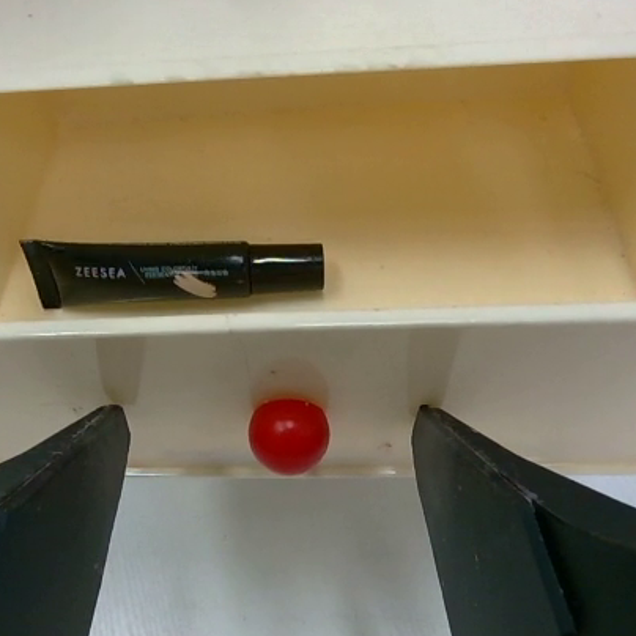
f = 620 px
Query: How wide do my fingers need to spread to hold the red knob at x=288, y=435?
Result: 1.9 cm.
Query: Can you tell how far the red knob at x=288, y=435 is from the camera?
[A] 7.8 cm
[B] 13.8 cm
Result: [B]
